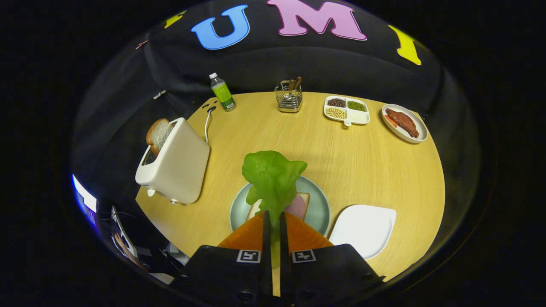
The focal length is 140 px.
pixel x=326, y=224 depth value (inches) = 8.8
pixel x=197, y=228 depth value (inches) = 11.1
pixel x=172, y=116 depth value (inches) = 32.3
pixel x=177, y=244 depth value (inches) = 9.9
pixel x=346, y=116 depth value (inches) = 15.2
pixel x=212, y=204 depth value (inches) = 12.5
